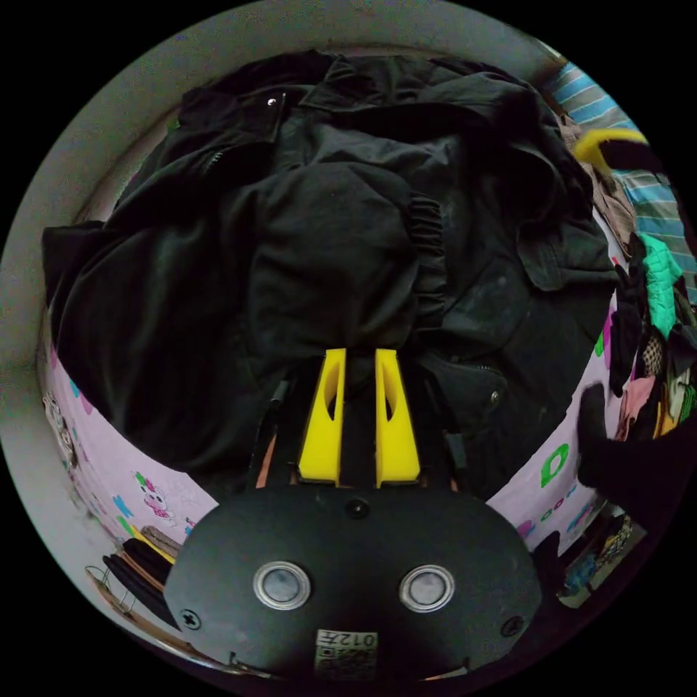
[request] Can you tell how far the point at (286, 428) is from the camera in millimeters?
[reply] about 75 millimetres
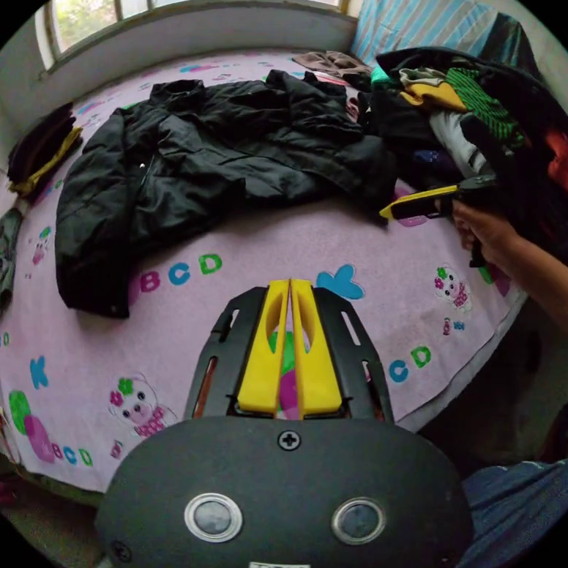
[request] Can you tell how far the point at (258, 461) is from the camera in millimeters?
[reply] about 41 millimetres
